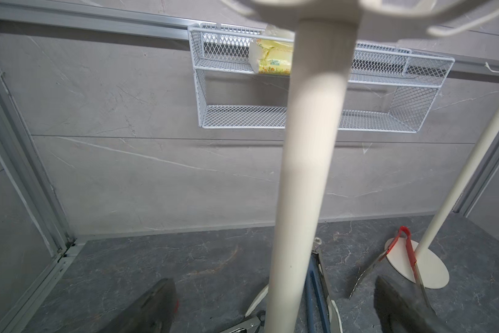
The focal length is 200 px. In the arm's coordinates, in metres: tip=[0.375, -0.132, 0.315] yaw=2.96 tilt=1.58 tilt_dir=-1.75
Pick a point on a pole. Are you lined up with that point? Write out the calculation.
Pole: pixel (324, 38)
Spot straight below the gripper: (274, 291)
Error right in the picture ≈ 0.006 m
Error up in the picture ≈ 0.004 m
Picture right, in the arm's axes = (cos(yaw), sin(yaw)) = (cos(2.96), sin(2.96)) = (-0.984, 0.181)
Picture up, in the arm's axes = (-sin(yaw), cos(yaw)) = (-0.181, -0.984)
Move = error right × picture right + error up × picture up = 0.006 × (-0.984, 0.181) + 0.004 × (-0.181, -0.984) = (-0.007, -0.003) m
Target = tip + move = (0.375, -0.132) + (-0.007, -0.003) = (0.368, -0.135) m
Distance to move = √((-0.007)² + (-0.003)²) = 0.008 m
Lined up (within 0.02 m)? 0.008 < 0.02, so yes
